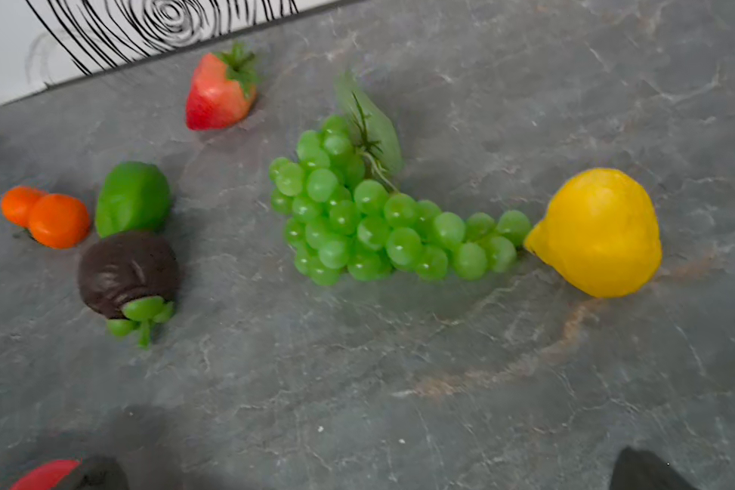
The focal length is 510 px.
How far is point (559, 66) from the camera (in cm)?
34.4
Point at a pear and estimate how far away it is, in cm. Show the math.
Position in the image: (599, 233)
Edge pixels: (566, 281), (643, 188)
Apparent span = sqrt((643 - 566)^2 + (281 - 188)^2) = 121 px
Actual span: about 5.3 cm
Distance = focal length * actual span / apparent span = 510 * 5.3 / 121 = 22.3 cm
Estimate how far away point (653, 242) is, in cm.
23.0
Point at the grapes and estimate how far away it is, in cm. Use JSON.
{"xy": [365, 223], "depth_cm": 27.3}
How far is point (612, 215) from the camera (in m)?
0.23
